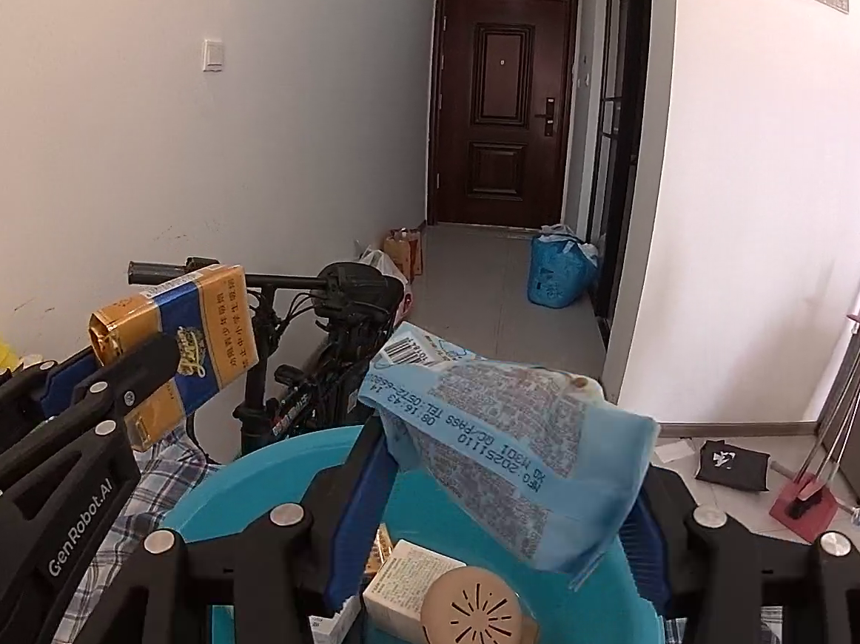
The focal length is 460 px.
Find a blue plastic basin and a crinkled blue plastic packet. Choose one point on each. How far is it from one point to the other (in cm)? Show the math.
Blue plastic basin: pixel (607, 636), depth: about 23.1 cm
Crinkled blue plastic packet: pixel (525, 445), depth: about 9.0 cm
Difference across the image: about 19.4 cm
Depth difference = 23.1 - 9.0 = 14.1 cm
Distance = sqrt(difference across the image^2 + depth difference^2) = sqrt(19.4^2 + 14.1^2) = 24.0 cm
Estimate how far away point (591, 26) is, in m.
2.741
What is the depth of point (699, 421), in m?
1.606
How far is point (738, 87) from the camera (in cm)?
109.3
